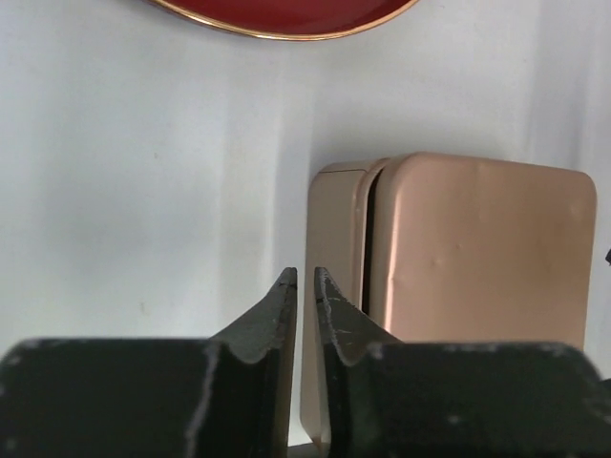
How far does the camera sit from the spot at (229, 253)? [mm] about 212 millimeters
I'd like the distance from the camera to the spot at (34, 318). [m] about 0.175 meters
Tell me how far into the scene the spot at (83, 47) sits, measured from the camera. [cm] about 17.3 centimeters
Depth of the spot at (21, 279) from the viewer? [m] about 0.171 meters
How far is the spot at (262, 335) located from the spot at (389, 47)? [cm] about 22.5 centimeters
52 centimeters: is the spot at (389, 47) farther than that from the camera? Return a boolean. false
